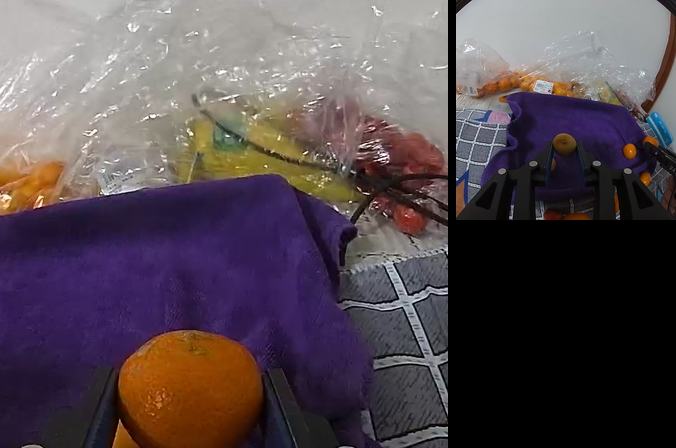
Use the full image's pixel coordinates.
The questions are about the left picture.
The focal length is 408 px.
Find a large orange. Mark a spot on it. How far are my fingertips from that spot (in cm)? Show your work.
Where the fingertips would meet: at (192, 388), depth ≈ 12.9 cm
Large orange: at (190, 394), depth ≈ 9.8 cm
Forward = object depth − fingertip depth = 9.8 − 12.9 = -3.1 cm
Right of the fingertips ≈ -0.1 cm
Down from the fingertips ≈ -0.7 cm
Total distance = √(forward² + right² + down²) = √((-3.1)² + (-0.1)² + (-0.7)²) = 3.2 cm
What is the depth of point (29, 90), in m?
0.317
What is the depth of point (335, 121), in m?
0.243
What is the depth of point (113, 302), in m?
0.234
